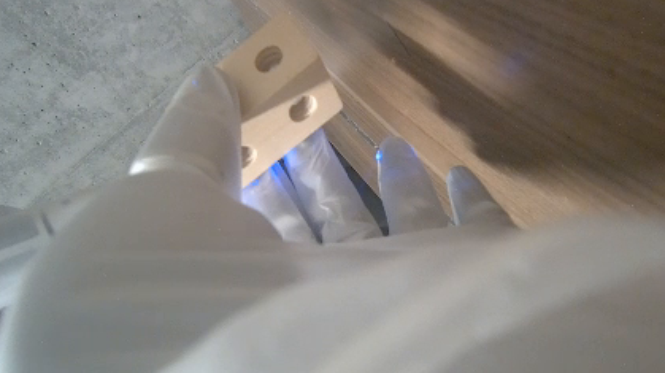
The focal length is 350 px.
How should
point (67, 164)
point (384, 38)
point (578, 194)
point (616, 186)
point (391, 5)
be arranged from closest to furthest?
point (616, 186) → point (578, 194) → point (391, 5) → point (384, 38) → point (67, 164)

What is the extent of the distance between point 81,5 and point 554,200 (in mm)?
743

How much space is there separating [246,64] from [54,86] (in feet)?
2.307

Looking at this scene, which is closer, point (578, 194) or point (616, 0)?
point (616, 0)

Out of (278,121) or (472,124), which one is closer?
(278,121)

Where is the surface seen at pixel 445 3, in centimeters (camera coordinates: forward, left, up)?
(14.5, -4.6, 6.7)

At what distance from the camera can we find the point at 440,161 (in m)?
0.256

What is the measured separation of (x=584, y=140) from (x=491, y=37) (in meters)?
0.048

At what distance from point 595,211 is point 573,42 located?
0.071m

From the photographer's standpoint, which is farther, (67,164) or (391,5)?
(67,164)

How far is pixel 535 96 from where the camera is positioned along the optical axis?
0.426 ft

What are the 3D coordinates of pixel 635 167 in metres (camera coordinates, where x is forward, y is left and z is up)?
(0.109, -0.098, 0.005)

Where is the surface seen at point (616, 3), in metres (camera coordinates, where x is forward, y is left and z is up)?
(0.086, -0.070, 0.041)

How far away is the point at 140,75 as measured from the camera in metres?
0.727

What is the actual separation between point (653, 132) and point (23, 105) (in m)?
0.848

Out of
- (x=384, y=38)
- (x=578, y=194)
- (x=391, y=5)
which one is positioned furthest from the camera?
(x=384, y=38)

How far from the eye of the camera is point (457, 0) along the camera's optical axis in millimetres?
137

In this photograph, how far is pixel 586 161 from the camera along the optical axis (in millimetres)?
126

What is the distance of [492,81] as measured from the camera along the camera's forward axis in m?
0.147

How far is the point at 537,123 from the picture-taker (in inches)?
5.45

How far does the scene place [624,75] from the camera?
9.5 cm

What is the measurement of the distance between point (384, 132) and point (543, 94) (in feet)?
0.704

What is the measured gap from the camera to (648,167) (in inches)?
4.12
